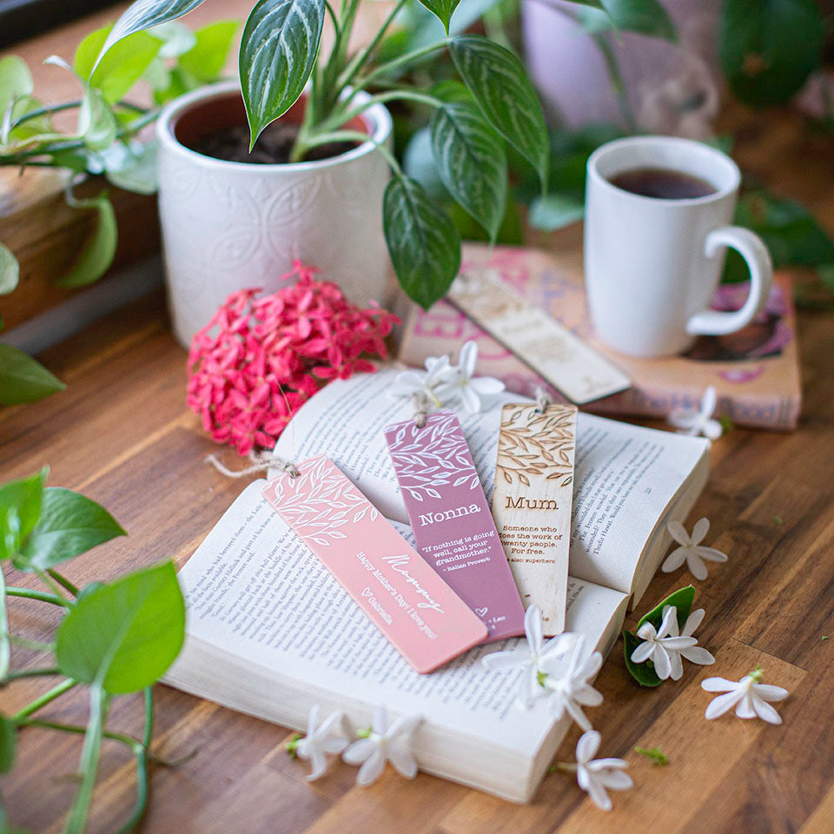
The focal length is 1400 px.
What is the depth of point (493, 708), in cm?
59.8
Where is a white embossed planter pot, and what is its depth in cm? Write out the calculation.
Pixel: (266, 212)
Edge pixels: (159, 204), (380, 220)
Apparent size = √((380 - 159)² + (220 - 204)²) = 222 px
True size ≈ 12.2 cm
Distance from the camera = focal length × true size / apparent size = 1400 × 12.2 / 222 = 76.9 cm
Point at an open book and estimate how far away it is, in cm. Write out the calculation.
Pixel: (334, 644)
Edge pixels: (165, 678), (691, 505)
Apparent size = √((691 - 165)² + (678 - 505)²) = 554 px
True size ≈ 25.4 cm
Distance from the camera = focal length × true size / apparent size = 1400 × 25.4 / 554 = 64.2 cm
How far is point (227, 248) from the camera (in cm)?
76.9
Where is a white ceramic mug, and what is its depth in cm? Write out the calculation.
Pixel: (665, 249)
Edge pixels: (656, 136), (671, 352)
Apparent size = √((671 - 656)² + (352 - 136)²) = 217 px
True size ≈ 12.2 cm
Distance from the camera = focal length × true size / apparent size = 1400 × 12.2 / 217 = 78.7 cm
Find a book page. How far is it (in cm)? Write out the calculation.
Pixel: (340, 640)
Edge pixels: (181, 574), (542, 699)
Apparent size = √((542 - 181)² + (699 - 574)²) = 382 px
True size ≈ 17.2 cm
Distance from the camera = focal length × true size / apparent size = 1400 × 17.2 / 382 = 63.0 cm
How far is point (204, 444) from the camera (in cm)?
76.5
